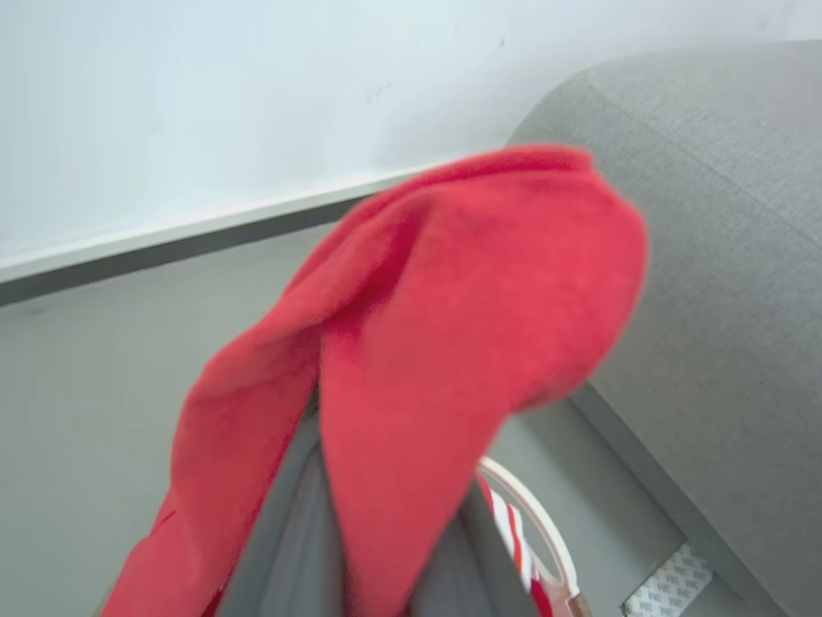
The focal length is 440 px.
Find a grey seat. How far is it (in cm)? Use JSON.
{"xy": [764, 397], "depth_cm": 31.3}
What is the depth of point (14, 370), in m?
0.491
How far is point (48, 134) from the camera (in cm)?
43.6
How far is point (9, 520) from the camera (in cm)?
40.1
